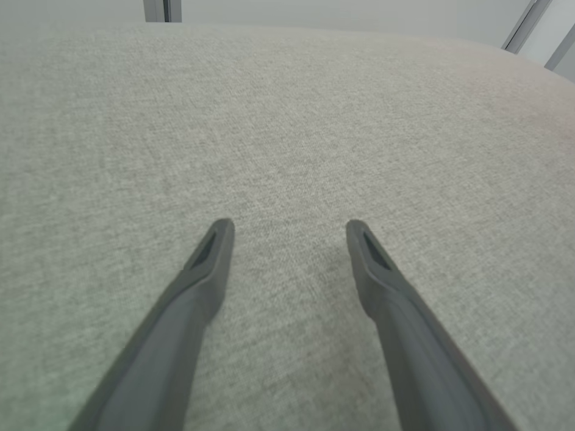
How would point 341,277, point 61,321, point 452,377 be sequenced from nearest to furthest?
point 452,377 < point 61,321 < point 341,277

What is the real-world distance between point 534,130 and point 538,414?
0.682 ft

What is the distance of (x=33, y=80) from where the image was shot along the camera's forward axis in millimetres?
155

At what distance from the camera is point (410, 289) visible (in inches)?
2.93

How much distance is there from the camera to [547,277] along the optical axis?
0.420 ft

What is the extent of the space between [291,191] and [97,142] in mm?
86

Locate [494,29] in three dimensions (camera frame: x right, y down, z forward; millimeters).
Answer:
(653, -589, 881)

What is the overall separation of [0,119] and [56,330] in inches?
4.30

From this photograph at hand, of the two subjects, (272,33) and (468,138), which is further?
(272,33)

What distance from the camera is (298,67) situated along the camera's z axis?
209 mm

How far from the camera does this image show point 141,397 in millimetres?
56

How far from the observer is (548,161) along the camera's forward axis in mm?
188

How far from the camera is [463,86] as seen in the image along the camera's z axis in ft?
0.801

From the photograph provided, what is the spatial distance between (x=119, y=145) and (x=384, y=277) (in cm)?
12.0

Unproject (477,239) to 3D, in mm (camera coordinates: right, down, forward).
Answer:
(86, 11, 131)

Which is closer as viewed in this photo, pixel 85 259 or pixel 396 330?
pixel 396 330

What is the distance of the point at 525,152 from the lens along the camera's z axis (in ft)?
0.619

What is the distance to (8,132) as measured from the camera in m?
0.126

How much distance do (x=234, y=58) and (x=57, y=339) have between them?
0.189 m

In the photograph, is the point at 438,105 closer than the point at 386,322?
No

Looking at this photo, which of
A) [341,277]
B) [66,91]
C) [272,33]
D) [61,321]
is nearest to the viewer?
[61,321]

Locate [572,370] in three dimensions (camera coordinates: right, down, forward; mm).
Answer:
(106, 58, 104)

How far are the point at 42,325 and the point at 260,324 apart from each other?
0.196 ft
